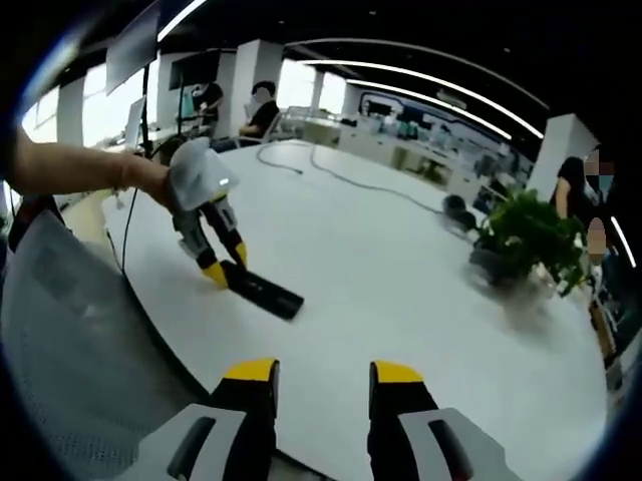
distance from the spot at (500, 296) to the spot at (267, 406) (meters): 0.55
the spot at (252, 194) camera depth (meters): 0.53
larger camera distance the spot at (227, 306) or the spot at (383, 281): spot at (383, 281)
3D distance between the spot at (383, 281) and the spot at (157, 323) (meters): 0.37
